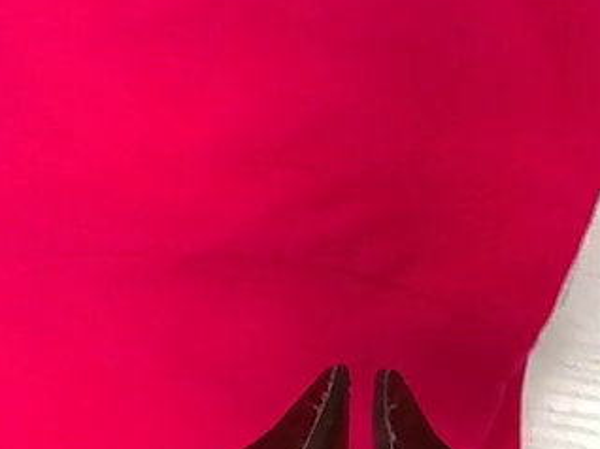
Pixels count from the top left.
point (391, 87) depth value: 162 mm.
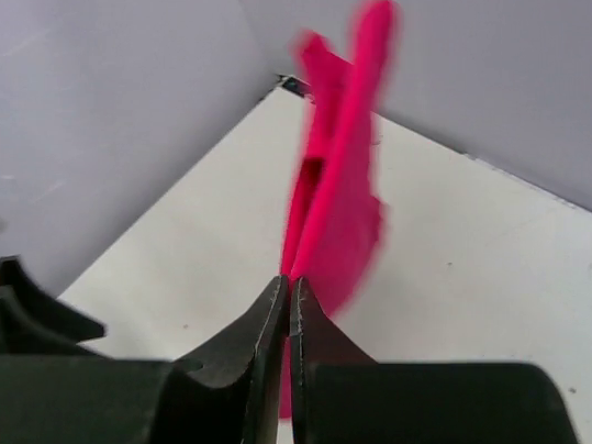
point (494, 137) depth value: 609 mm.
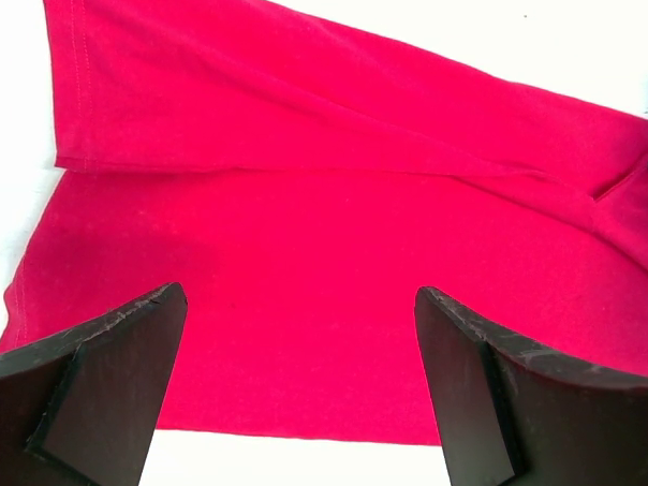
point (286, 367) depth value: 323 mm.
